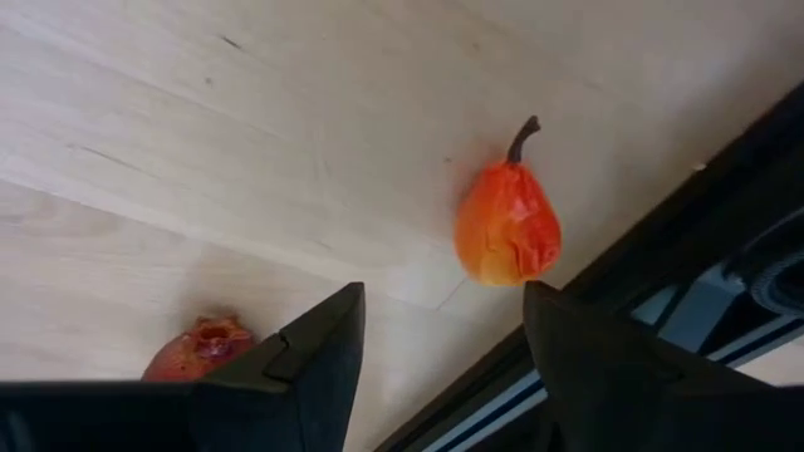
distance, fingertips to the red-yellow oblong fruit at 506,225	1.0in.
